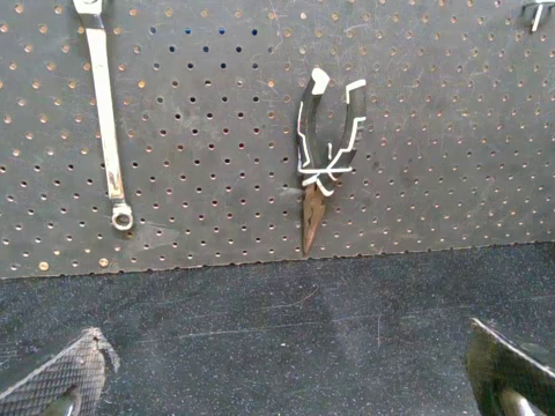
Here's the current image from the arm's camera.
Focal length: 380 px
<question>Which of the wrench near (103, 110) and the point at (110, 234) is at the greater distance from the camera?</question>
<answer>The point at (110, 234)</answer>
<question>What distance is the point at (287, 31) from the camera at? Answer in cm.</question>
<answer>About 29.8 cm</answer>
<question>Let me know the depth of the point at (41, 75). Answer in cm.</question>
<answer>About 28.2 cm</answer>
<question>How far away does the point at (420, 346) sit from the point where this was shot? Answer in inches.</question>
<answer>About 11.4 in</answer>
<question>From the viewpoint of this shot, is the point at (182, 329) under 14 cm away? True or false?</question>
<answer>False</answer>
